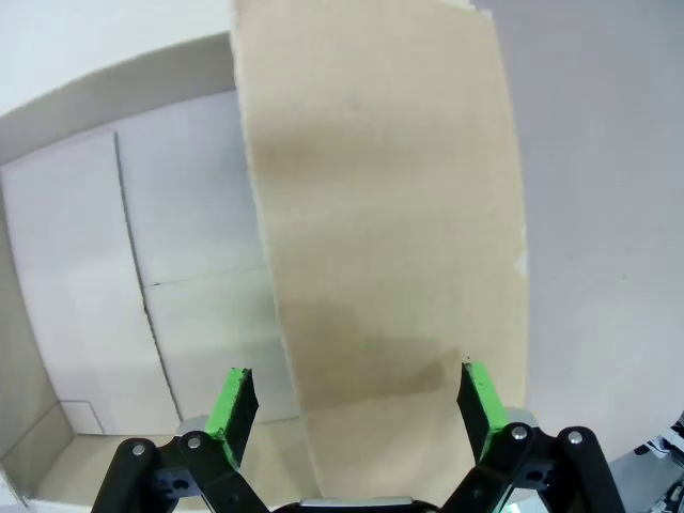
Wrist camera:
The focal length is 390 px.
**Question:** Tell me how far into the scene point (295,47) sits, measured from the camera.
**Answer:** 11.1 cm.

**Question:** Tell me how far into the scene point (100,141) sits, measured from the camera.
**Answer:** 22.9 cm.

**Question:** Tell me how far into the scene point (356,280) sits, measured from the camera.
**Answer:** 13.1 cm.

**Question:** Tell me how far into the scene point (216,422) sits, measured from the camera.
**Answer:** 10.5 cm.

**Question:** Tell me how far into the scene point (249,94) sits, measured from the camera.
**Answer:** 10.7 cm.

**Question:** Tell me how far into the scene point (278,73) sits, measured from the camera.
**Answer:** 11.0 cm.

